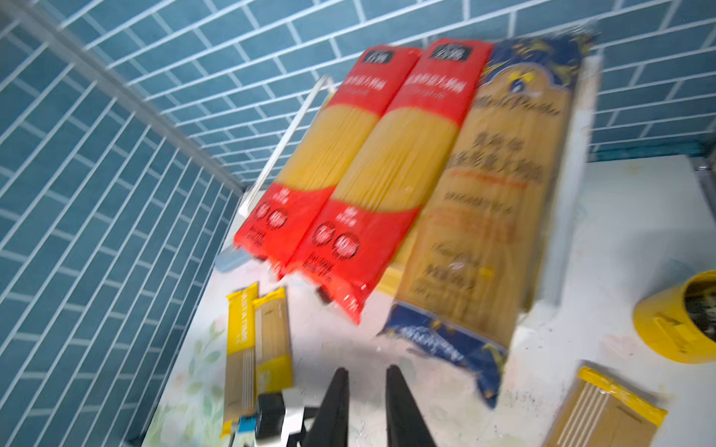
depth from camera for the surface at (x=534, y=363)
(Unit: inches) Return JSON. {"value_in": 16.0}
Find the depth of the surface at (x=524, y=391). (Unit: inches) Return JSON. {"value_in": 15.6}
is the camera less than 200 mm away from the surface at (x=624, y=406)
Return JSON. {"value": false}
